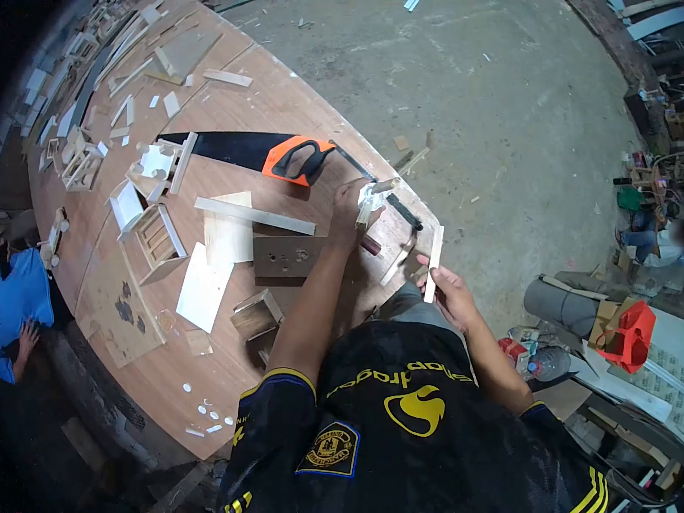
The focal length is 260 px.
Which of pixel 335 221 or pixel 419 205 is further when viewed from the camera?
pixel 419 205

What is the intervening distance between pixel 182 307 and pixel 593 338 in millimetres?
1764

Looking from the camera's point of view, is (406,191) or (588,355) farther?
(588,355)

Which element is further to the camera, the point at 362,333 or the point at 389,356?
the point at 362,333

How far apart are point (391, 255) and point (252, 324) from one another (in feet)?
1.219

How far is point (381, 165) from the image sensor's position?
60.9cm

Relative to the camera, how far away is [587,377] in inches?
48.80

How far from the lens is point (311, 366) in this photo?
362mm

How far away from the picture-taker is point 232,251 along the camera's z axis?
0.614m

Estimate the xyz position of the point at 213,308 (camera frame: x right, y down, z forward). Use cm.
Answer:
(-34.5, 13.3, 63.3)

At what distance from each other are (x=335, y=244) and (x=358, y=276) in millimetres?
161

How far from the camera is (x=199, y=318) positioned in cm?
63.6

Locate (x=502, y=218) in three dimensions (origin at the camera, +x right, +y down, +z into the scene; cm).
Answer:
(102.2, -25.6, 145.0)

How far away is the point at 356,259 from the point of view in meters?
0.641

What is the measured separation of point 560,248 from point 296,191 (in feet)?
6.375

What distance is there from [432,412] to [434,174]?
1.395 m

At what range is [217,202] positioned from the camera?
0.605 metres

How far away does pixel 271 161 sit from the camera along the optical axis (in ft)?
1.919

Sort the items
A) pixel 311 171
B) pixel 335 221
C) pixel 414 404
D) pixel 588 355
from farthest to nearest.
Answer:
pixel 588 355 → pixel 311 171 → pixel 335 221 → pixel 414 404

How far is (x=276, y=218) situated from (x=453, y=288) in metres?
0.424

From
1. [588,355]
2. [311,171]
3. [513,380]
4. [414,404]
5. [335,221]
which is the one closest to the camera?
[414,404]

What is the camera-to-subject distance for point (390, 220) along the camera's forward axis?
0.627m

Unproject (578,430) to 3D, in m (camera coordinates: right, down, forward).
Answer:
(2.105, 1.618, 1.243)
